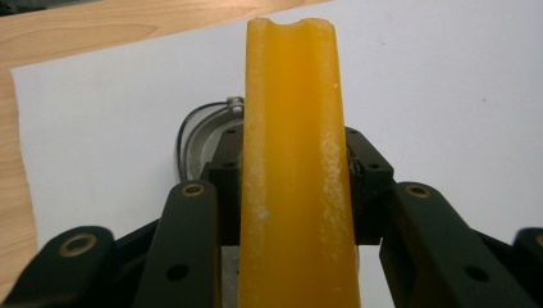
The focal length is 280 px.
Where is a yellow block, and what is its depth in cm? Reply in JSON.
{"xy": [299, 254], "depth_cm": 7.4}
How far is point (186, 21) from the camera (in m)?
0.248
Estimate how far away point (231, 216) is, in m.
0.084
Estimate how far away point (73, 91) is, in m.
0.205
